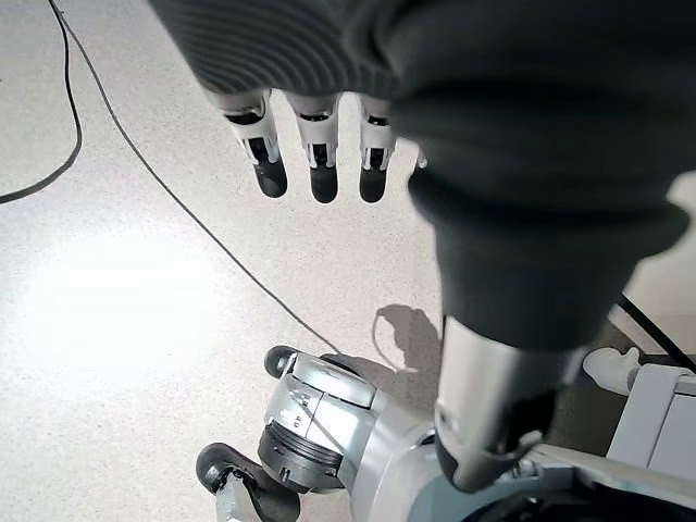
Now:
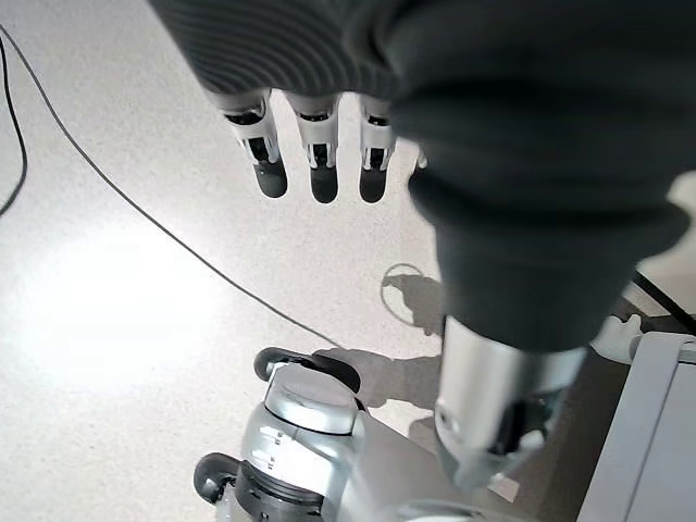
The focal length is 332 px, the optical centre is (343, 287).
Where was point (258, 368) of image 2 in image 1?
[268, 364]
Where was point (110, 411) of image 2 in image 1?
[122, 392]
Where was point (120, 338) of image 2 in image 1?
[141, 322]
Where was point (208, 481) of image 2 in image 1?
[212, 468]
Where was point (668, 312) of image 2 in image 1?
[665, 352]
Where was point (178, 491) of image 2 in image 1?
[178, 479]
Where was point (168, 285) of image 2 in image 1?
[192, 276]
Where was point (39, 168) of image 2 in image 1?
[88, 158]
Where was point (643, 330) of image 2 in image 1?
[641, 362]
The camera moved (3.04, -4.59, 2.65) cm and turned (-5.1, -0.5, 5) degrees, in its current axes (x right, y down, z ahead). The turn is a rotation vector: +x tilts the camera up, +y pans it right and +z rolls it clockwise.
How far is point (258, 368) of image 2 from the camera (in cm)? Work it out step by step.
Same point in image 1: (268, 364)
Lens distortion: small
With the camera's turn undone = (268, 364) rotated by (5.1, 0.5, -5) degrees = (278, 339)
Disparity in y = 339 − 368 = -29 px
Pixels from centre = 339 − 287 = 52 px
Depth = (focal length × move down − pixels from centre × move ahead) ÷ disparity = (332 × (-4.59) − 52 × 2.65) ÷ (-29) = (-1523.88 − 137.8) ÷ (-29) = -1661.68 ÷ (-29) = 57.3 cm
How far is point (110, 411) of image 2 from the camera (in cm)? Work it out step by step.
Same point in image 1: (122, 392)
Lens distortion: small
With the camera's turn undone = (122, 392) rotated by (5.1, 0.5, -5) degrees = (140, 378)
Disparity in y = 378 − 411 = -33 px
Pixels from centre = 378 − 287 = 91 px
Depth = (focal length × move down − pixels from centre × move ahead) ÷ disparity = (332 × (-4.59) − 91 × 2.65) ÷ (-33) = (-1523.88 − 241.15) ÷ (-33) = -1765.03 ÷ (-33) = 53.5 cm
